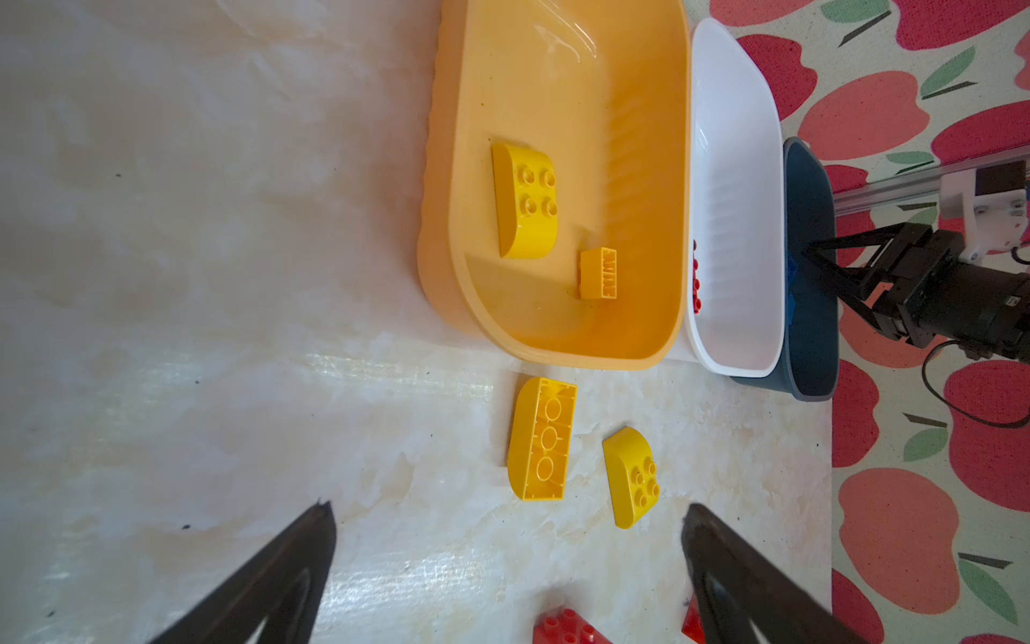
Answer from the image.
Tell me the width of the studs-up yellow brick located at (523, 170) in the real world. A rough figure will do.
Approx. 4 centimetres.

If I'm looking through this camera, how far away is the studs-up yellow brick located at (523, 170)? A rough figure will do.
Approx. 21 centimetres.

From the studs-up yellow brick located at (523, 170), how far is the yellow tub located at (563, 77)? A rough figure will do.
Approx. 10 centimetres.

